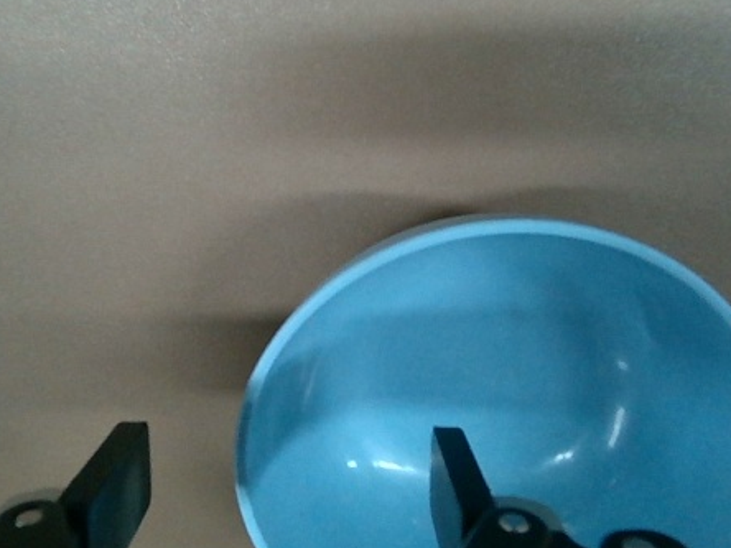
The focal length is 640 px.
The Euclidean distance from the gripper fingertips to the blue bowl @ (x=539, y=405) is 8.7 cm.
